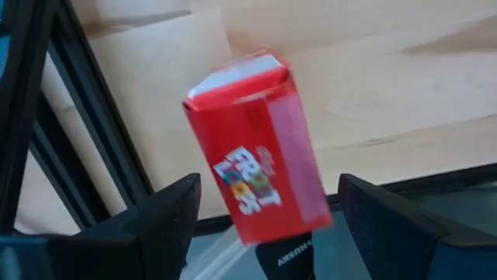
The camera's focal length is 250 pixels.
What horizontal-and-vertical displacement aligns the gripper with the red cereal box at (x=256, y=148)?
left 0.8 centimetres; up 1.9 centimetres
